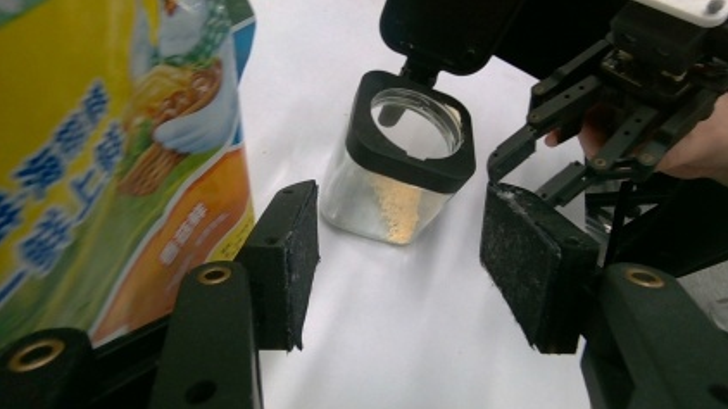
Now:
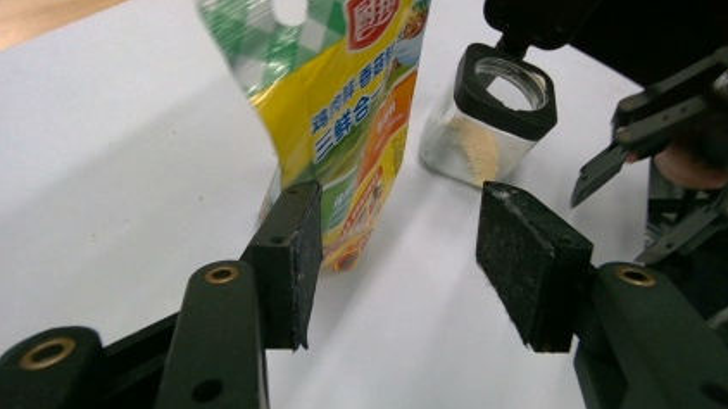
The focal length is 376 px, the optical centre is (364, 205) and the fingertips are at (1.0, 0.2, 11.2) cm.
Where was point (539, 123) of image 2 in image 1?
[452, 174]
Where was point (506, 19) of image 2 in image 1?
[409, 40]
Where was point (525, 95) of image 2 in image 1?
[439, 131]
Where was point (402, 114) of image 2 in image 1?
[228, 214]
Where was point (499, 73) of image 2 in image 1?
[407, 105]
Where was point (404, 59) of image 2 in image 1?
[192, 145]
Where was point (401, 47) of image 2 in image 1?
[175, 130]
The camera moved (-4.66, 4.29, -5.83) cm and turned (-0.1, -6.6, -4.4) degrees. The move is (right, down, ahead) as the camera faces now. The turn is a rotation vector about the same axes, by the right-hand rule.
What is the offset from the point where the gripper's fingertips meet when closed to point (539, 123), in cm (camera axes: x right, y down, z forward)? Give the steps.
Same point in image 1: (452, 174)
Lens distortion: small
Without the rotation = (452, 174) rotated by (0.1, 6.6, 4.4) degrees = (501, 181)
Parallax in y = 181 − 123 = 58 px
Pixels from centre = 181 − 205 = -24 px
Depth = (focal length × move down − pixels from centre × move ahead) / parallax = (376 × 4.29 − (-24) × (-5.83)) / 58 = (1613.04 − 139.92) / 58 = 1473.12 / 58 = 25.4 cm
Right of the camera ≈ 11.9 cm
Down from the camera ≈ -5.6 cm
Offset = (right, down, depth) − fingertips = (11.9, -5.6, 25.4) − (1.0, 0.2, 11.2) = (10.9, -5.8, 14.2) cm
Between the fingers? no
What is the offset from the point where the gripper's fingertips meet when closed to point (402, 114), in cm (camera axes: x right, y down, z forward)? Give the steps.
Same point in image 1: (228, 214)
Lens distortion: small
Without the rotation = (228, 214) rotated by (0.1, 6.6, 4.4) degrees = (275, 205)
Parallax in x = 275 − 402 = -127 px
Pixels from centre = 275 − 364 = -89 px
Depth = (focal length × move right − pixels from centre × move ahead) / parallax = (376 × (-4.66) − (-89) × (-5.83)) / (-127) = (-1752.16 − 518.87) / (-127) = -2271.03 / (-127) = 17.9 cm
Right of the camera = (x − centre x) × depth / focal length = (402 − 364) × 17.9 / 376 = 1.8 cm
Down from the camera = (y − centre y) × depth / focal length = (114 − 205) × 17.9 / 376 = -4.3 cm
Offset = (right, down, depth) − fingertips = (1.8, -4.3, 17.9) − (1.0, 0.2, 11.2) = (0.8, -4.5, 6.7) cm
Between the fingers? no
